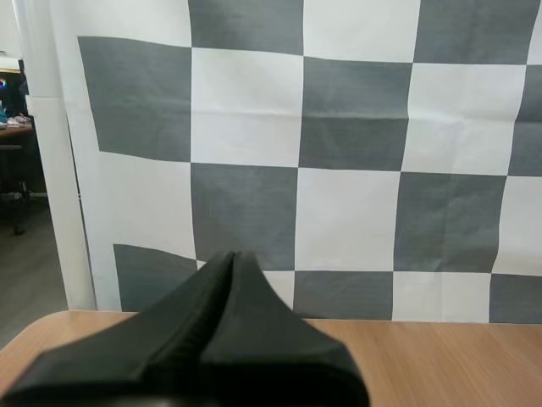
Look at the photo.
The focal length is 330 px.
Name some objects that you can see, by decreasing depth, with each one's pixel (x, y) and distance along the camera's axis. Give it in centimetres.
- black office chair: [14, 196]; 256.3 cm
- wooden desk: [9, 131]; 234.9 cm
- checkered curtain: [377, 159]; 49.0 cm
- white pole: [33, 19]; 43.3 cm
- wooden desk: [400, 364]; 43.0 cm

